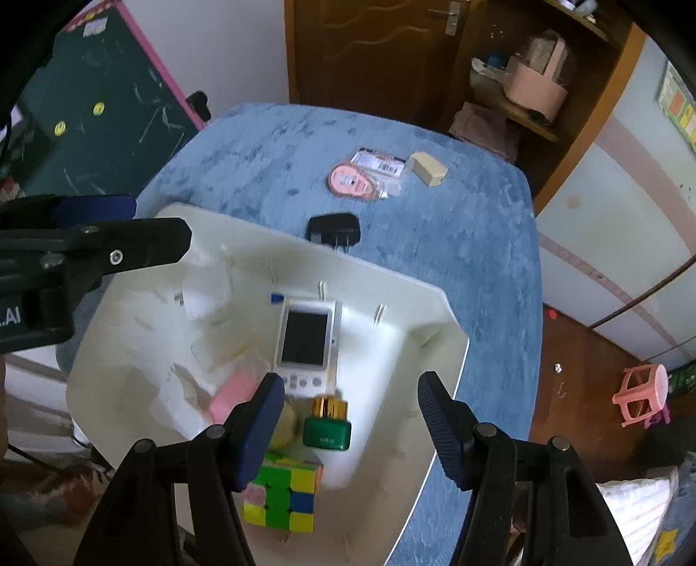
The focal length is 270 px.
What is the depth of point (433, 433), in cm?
9.2
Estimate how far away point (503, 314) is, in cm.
28.1
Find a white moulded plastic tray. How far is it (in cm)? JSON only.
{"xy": [399, 329], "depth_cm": 26.4}
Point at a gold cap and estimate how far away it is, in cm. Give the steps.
Location: (325, 407)
Endpoints: (313, 405), (347, 409)
Size in the image = √((347 − 313)² + (409 − 405)²) = 34 px
True size ≈ 2.8 cm
Depth = focal length × true size ÷ size in the image = 270 × 2.8 ÷ 34 = 22.2 cm
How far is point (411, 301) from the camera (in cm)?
21.5
